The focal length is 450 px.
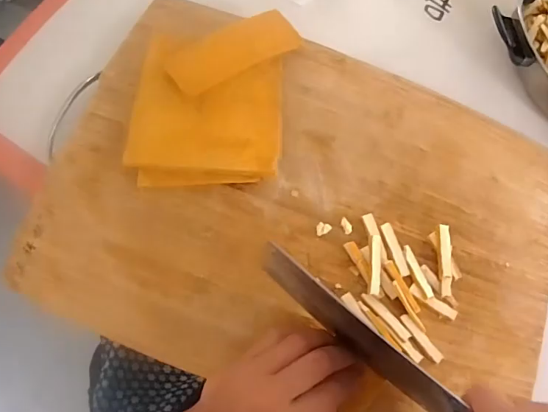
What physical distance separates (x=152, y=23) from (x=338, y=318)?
33.5 cm

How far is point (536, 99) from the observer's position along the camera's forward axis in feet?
1.54

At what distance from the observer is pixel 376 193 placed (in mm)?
400

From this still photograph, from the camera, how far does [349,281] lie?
1.207 feet

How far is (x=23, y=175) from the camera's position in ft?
1.22

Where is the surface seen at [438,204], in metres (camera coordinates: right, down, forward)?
(0.152, -0.002, 0.402)

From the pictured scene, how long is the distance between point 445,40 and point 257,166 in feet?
1.01

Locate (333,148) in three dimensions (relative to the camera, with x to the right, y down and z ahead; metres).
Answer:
(0.054, -0.052, 0.412)

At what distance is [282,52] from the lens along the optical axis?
0.42 meters

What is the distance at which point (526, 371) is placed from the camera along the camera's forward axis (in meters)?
0.35

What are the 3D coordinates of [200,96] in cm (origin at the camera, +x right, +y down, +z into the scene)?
(-6.7, -9.5, 39.0)

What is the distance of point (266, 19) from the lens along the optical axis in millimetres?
425

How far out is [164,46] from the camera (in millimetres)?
404

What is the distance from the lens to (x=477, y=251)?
0.39 m
